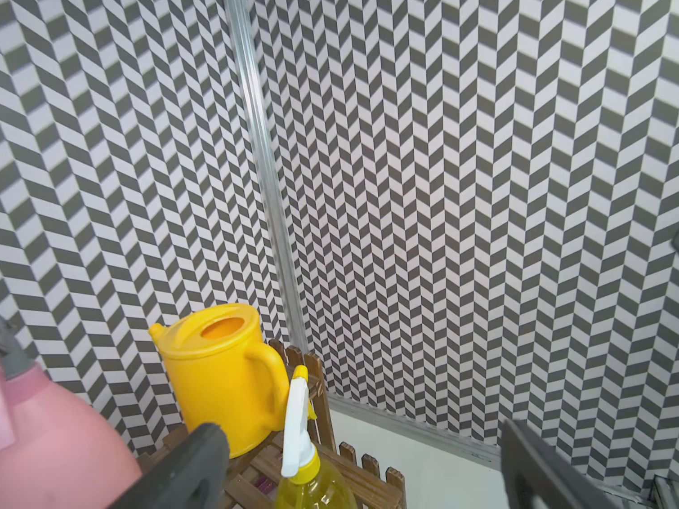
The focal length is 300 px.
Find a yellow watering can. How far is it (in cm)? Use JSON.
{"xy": [226, 371], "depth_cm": 25.4}
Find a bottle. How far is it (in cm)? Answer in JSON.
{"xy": [55, 459], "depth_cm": 17.3}
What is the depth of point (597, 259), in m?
0.439
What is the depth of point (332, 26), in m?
0.529
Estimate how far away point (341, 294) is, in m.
0.701
